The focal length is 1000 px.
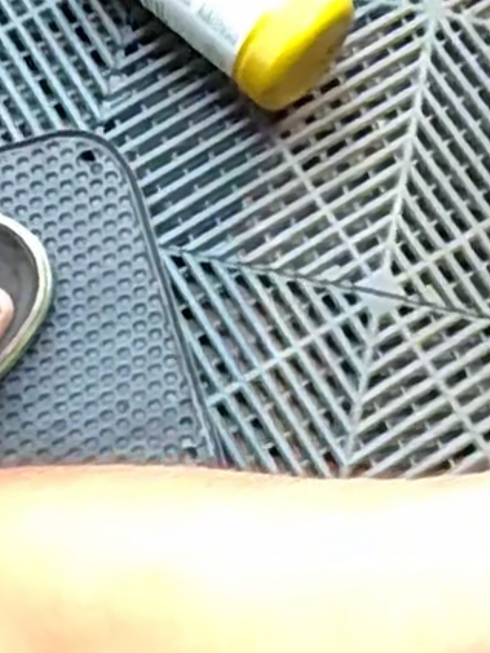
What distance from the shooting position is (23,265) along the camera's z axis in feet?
1.901

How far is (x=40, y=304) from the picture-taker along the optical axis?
58.2 centimetres

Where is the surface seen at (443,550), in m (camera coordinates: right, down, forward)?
(0.043, 0.048, 0.221)

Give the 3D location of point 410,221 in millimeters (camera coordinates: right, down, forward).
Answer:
(104, -67, 622)

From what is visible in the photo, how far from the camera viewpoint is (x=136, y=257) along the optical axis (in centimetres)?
61.1

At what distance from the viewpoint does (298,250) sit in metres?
0.618

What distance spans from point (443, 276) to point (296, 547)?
0.401 metres

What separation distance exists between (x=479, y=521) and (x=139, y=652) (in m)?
0.083

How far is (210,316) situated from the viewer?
24.28 inches

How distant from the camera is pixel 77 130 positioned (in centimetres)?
63.0

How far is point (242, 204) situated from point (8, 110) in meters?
0.165

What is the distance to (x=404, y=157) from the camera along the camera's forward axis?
626 millimetres

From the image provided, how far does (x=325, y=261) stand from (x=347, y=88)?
0.115 m

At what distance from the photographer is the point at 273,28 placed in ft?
1.834

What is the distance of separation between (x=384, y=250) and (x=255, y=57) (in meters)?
0.145

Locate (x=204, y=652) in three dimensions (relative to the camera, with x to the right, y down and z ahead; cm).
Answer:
(-0.9, 7.3, 23.3)

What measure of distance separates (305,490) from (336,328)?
36.8cm

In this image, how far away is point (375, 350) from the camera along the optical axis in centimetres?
61.2
